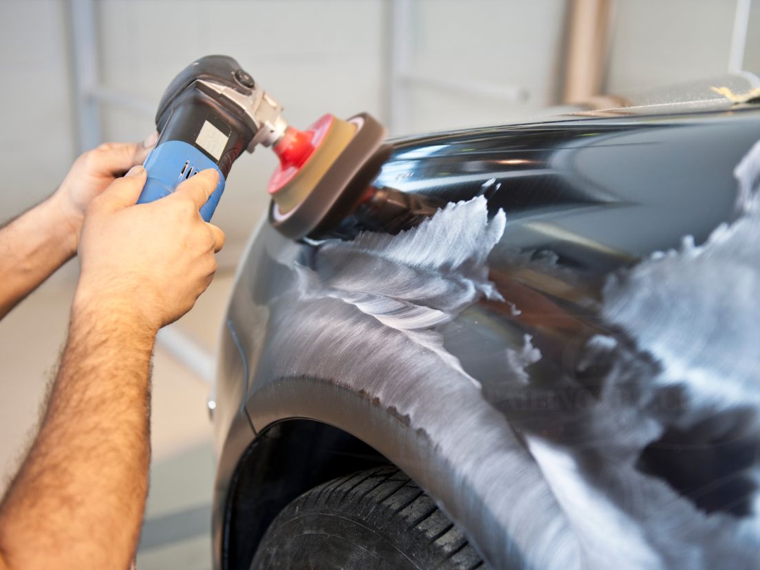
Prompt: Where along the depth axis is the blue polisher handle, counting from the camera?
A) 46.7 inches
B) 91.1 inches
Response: A

